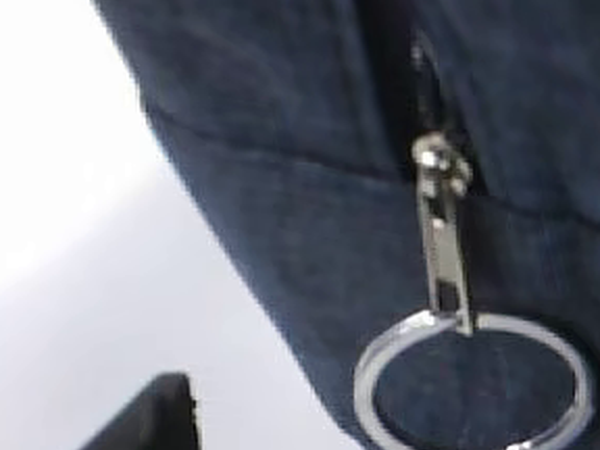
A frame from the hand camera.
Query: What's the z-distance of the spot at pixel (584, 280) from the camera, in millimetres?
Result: 110 millimetres
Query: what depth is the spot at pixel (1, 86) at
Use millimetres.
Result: 362 millimetres
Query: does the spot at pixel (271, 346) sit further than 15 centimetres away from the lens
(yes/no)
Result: Yes
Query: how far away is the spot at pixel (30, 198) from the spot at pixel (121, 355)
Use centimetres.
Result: 7.8 centimetres
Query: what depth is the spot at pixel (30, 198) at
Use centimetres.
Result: 30.9 centimetres
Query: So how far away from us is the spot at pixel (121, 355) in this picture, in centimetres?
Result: 25.1 centimetres
